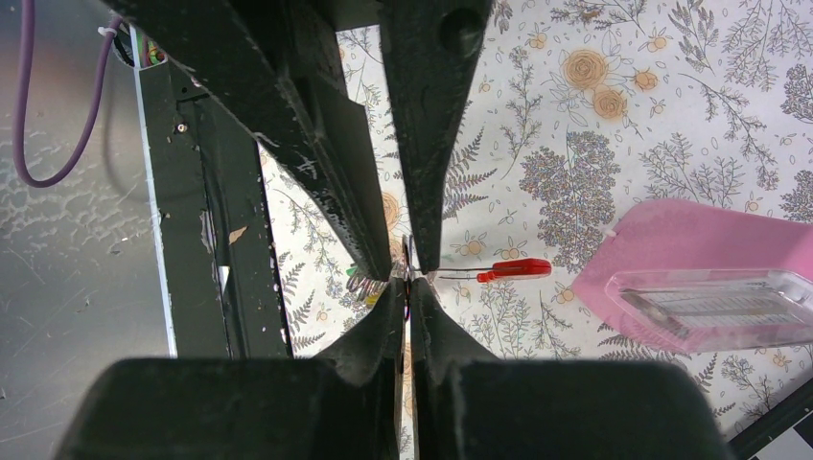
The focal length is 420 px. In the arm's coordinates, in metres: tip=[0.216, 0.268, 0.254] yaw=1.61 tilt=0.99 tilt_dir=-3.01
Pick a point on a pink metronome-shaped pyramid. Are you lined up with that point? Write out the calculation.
Pink metronome-shaped pyramid: at (705, 278)
Going straight down, the gripper lands at: (450, 282)
Gap right in the picture ≈ 0.148 m
Gap up in the picture ≈ 0.001 m
Picture right, in the arm's axes = (cos(yaw), sin(yaw)) = (cos(1.61), sin(1.61)) = (-0.039, 0.999)
Picture up, in the arm's axes = (-sin(yaw), cos(yaw)) = (-0.999, -0.039)
Move = gap right × picture right + gap up × picture up = 0.148 × (-0.039, 0.999) + 0.001 × (-0.999, -0.039) = (-0.007, 0.148) m
Target = tip + move = (0.216, 0.268) + (-0.007, 0.148) = (0.209, 0.416) m
Length of the move = √((-0.007)² + 0.148²) = 0.148 m
Lined up (within 0.02 m)? 0.148 ≥ 0.02, so no
